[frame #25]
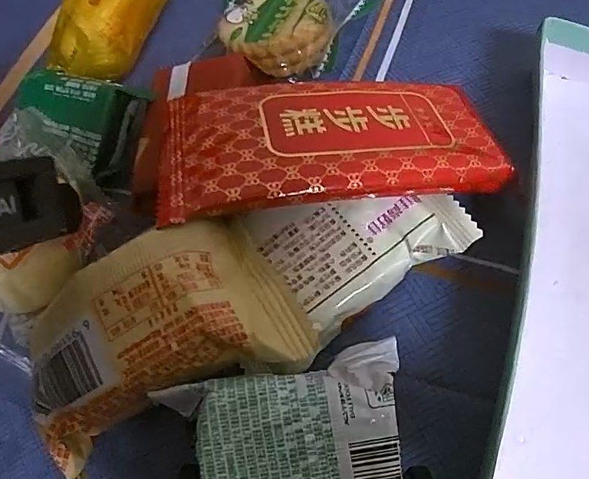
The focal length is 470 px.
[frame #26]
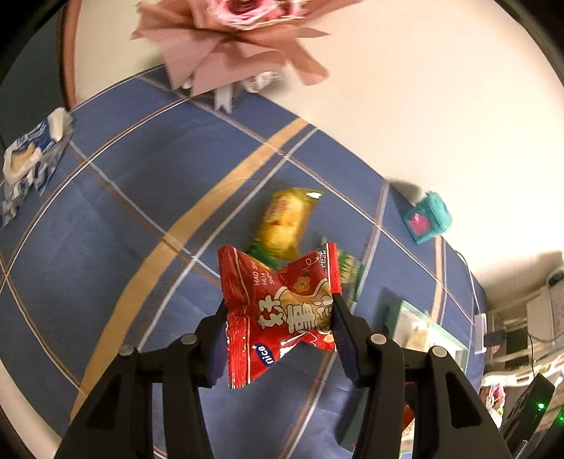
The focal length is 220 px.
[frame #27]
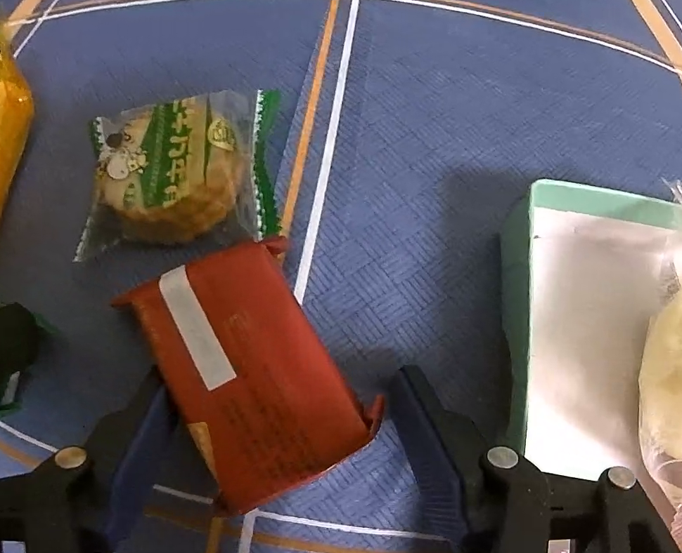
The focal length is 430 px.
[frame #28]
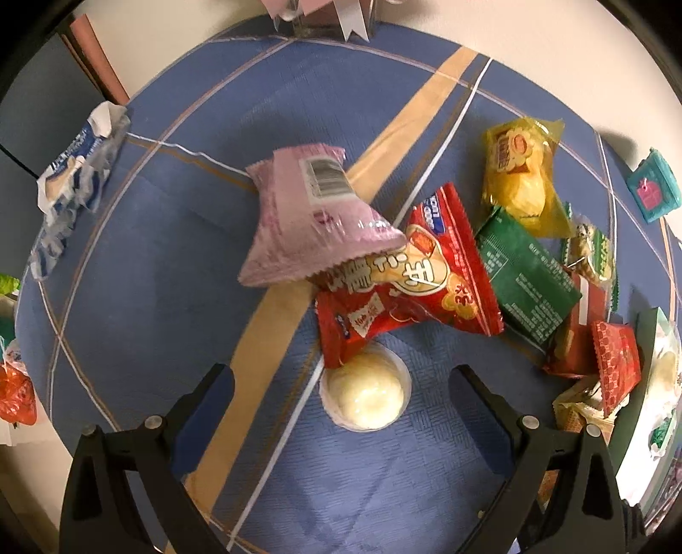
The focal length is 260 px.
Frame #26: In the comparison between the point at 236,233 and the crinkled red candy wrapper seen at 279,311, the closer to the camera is the crinkled red candy wrapper seen at 279,311.
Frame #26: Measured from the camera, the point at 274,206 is 0.24 meters away.
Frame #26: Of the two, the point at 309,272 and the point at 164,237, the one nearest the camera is the point at 309,272.
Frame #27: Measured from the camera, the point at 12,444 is 0.11 meters away.
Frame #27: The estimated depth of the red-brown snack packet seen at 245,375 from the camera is 0.10 meters.
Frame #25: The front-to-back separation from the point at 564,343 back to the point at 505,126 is 0.04 meters.
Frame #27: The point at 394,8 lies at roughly 0.18 meters from the camera.
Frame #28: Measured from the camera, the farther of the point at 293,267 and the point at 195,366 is the point at 195,366.
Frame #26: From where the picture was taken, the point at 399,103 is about 0.31 meters away.
